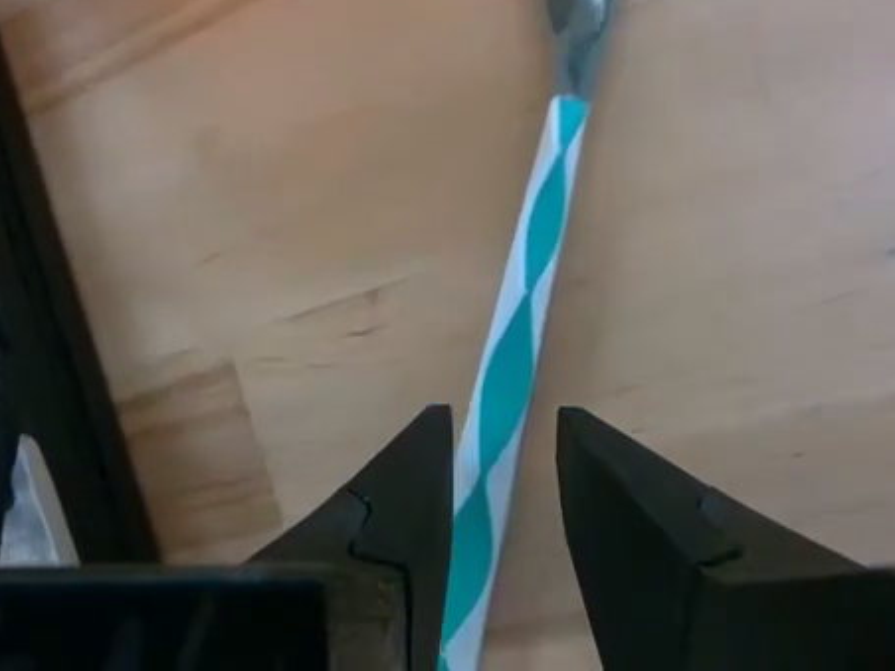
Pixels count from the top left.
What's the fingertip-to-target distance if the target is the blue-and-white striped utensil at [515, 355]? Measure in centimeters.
Around 1.6 cm to the blue-and-white striped utensil at [515, 355].

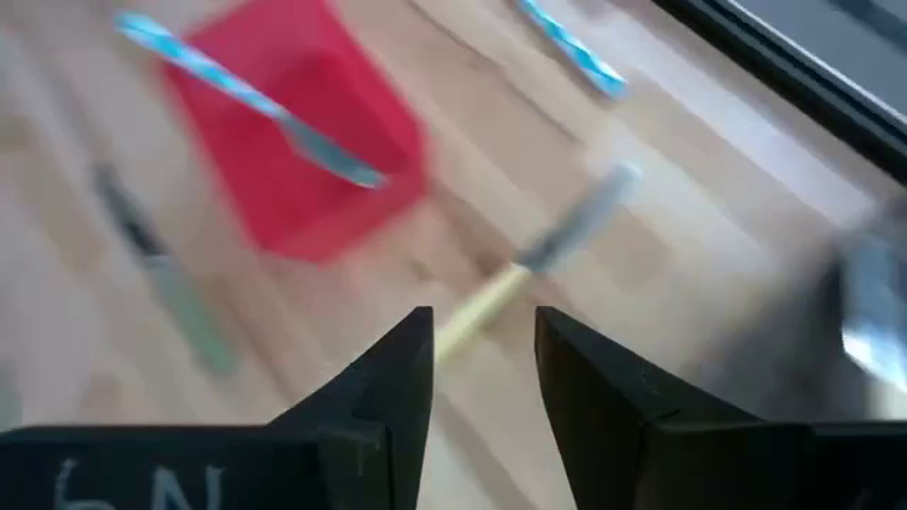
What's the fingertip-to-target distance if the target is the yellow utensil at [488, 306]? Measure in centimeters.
Around 19.5 cm to the yellow utensil at [488, 306].

